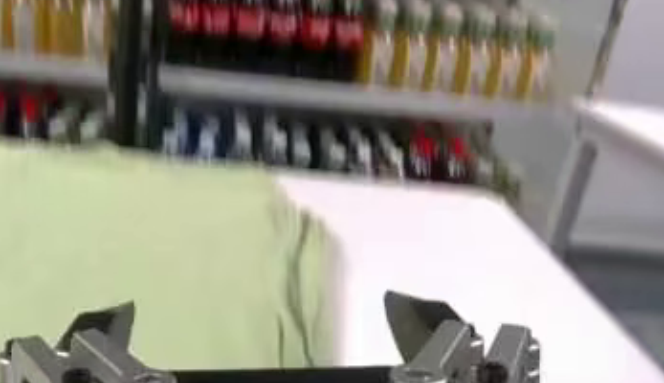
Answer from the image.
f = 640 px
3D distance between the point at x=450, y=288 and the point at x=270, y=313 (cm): 16
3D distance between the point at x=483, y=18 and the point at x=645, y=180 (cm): 126
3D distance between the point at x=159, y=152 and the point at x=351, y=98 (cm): 44
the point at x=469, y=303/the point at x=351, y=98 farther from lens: point at x=351, y=98
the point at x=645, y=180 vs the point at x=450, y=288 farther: point at x=645, y=180
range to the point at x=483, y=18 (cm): 141
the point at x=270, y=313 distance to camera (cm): 45
